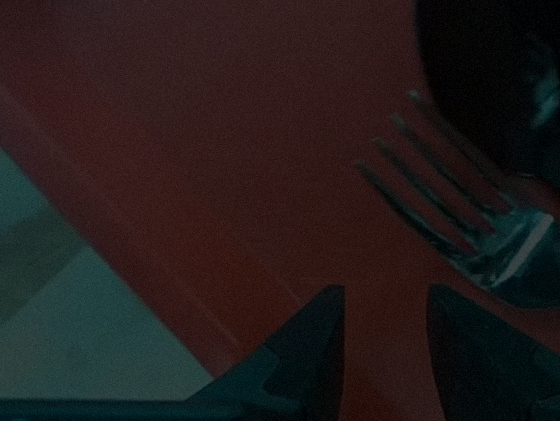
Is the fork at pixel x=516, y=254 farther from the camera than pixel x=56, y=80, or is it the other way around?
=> Pixel x=56, y=80
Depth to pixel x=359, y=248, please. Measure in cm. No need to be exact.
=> 12 centimeters
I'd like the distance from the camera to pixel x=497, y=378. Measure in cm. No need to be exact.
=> 6 centimeters
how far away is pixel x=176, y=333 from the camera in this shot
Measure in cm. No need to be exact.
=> 12 centimeters
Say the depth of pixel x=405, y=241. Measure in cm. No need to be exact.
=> 12 centimeters
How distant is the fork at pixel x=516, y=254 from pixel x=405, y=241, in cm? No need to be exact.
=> 3 centimeters
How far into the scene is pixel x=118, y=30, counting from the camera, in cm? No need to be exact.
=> 13 centimeters
